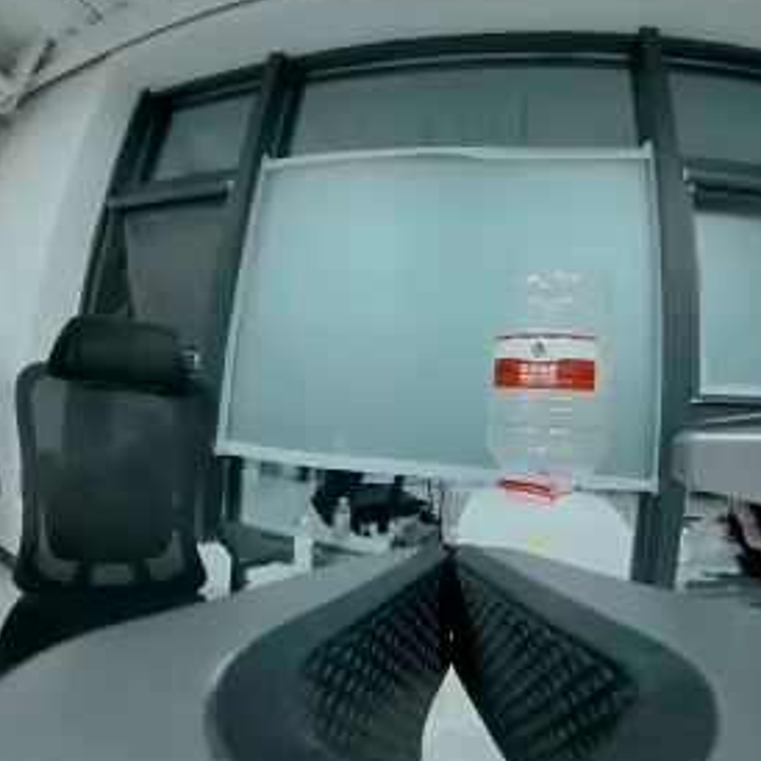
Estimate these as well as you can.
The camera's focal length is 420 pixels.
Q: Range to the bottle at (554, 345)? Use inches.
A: 28.2 in or so.
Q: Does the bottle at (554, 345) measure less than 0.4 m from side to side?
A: Yes
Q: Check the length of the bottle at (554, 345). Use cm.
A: That's around 39.7 cm.
